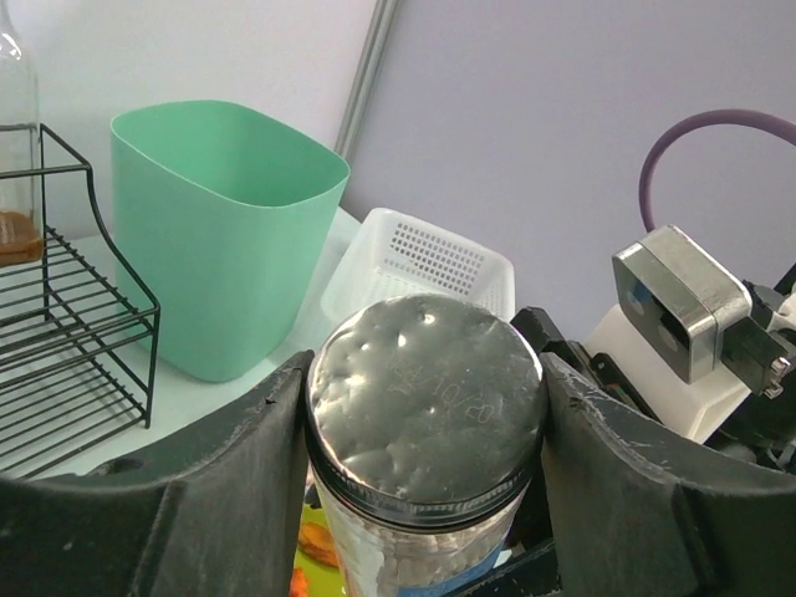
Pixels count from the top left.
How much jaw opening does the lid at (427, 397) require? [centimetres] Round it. 5
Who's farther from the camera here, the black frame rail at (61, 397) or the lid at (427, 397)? black frame rail
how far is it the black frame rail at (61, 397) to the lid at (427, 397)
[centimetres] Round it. 58
